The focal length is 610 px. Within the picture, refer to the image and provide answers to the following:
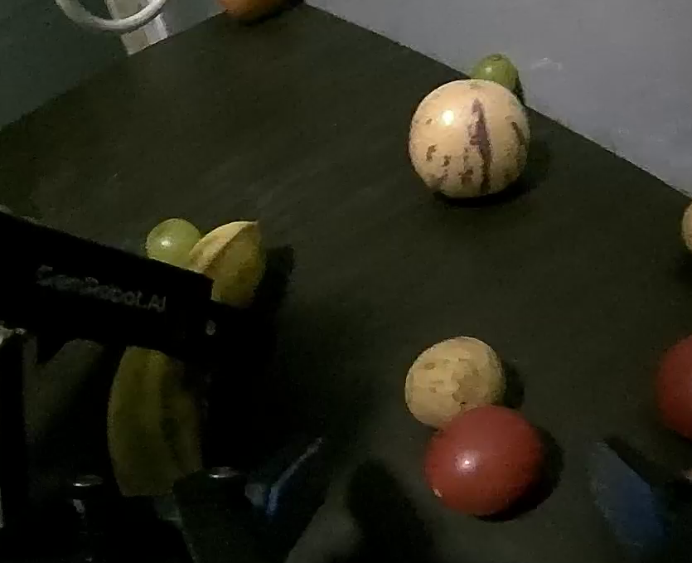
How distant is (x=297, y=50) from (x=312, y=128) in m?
0.131

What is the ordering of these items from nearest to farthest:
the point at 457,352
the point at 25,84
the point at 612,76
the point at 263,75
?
the point at 457,352
the point at 612,76
the point at 263,75
the point at 25,84

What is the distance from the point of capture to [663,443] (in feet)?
0.531

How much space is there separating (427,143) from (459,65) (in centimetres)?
14.1

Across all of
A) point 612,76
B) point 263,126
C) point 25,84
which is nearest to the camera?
point 612,76

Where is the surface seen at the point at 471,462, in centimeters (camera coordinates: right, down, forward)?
(3.1, 4.6, 15.2)

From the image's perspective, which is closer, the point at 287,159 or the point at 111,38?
the point at 287,159

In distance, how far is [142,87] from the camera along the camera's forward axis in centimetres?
47.9

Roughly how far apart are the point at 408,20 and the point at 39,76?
98.4 centimetres

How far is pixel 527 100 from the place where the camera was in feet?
1.028

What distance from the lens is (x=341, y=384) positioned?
8.39 inches

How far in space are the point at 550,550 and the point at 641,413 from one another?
0.053 metres

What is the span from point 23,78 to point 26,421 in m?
1.061

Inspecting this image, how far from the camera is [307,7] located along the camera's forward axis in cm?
51.3

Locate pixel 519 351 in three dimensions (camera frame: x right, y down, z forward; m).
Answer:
(0.058, 0.023, 0.202)

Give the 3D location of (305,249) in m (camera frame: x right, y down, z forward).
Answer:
(-0.018, -0.014, 0.270)

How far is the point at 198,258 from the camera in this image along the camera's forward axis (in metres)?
0.237

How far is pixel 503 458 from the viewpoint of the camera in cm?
15.0

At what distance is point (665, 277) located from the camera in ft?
0.673

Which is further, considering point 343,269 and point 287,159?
point 287,159

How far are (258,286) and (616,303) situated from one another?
0.472 ft

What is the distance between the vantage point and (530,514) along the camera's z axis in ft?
0.526

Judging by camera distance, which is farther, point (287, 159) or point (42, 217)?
point (42, 217)
